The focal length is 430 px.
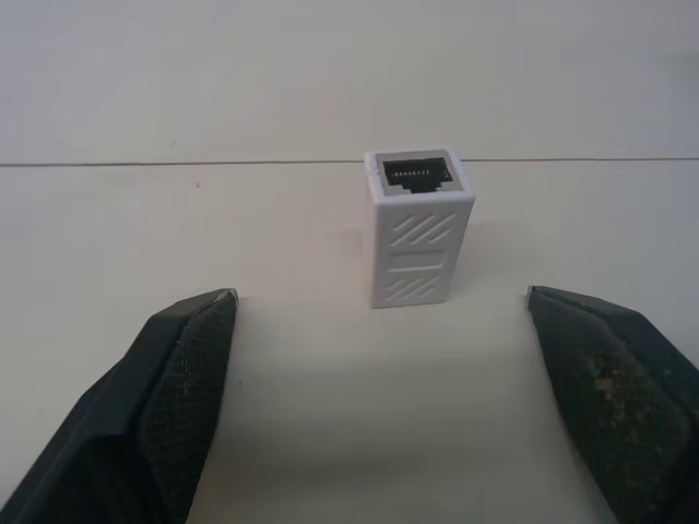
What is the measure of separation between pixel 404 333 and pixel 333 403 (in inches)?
0.92

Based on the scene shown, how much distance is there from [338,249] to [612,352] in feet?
0.22

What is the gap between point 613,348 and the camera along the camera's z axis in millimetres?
68

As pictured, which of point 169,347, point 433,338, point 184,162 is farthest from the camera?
point 184,162

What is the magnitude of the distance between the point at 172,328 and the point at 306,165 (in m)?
0.08

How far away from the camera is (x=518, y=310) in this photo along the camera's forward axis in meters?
0.10

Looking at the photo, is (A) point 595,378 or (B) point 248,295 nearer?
(A) point 595,378

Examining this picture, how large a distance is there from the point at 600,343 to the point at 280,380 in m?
0.06

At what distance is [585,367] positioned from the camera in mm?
75

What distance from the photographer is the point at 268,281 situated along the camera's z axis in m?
0.11

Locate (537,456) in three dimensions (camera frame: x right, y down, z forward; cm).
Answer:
(3.7, 3.8, 8.3)

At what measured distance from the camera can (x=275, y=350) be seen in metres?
0.10

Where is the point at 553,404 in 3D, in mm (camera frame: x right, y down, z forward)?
(43, 30, 90)

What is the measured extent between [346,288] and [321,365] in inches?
0.83

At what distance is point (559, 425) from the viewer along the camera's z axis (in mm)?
87

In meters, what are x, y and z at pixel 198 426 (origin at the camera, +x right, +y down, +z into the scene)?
(-0.026, 0.028, 0.074)

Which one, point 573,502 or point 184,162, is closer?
point 573,502

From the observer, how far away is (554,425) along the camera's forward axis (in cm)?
8.7

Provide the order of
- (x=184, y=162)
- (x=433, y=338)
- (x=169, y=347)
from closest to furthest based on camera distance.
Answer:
1. (x=169, y=347)
2. (x=433, y=338)
3. (x=184, y=162)

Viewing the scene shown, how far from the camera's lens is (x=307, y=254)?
4.47 inches

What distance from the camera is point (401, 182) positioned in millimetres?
88
